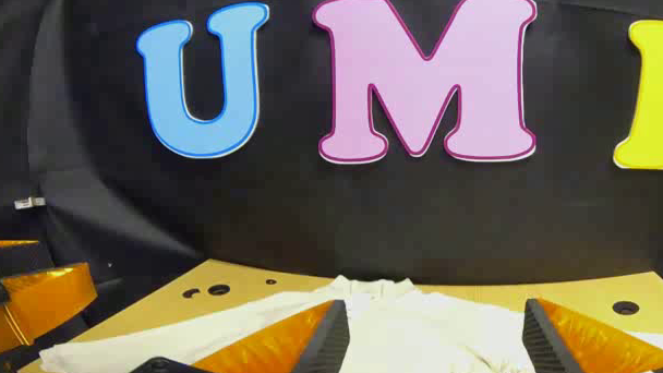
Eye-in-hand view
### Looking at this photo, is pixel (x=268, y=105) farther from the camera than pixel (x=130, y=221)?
No.

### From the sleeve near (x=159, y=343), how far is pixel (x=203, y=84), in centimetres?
Approx. 54.6cm.

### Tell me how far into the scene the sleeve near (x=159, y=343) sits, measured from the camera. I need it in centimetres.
Approx. 53.4cm.

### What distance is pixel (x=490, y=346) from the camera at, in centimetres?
Approx. 43.7cm.

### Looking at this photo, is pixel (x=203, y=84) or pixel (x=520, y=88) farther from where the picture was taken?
Pixel (x=203, y=84).

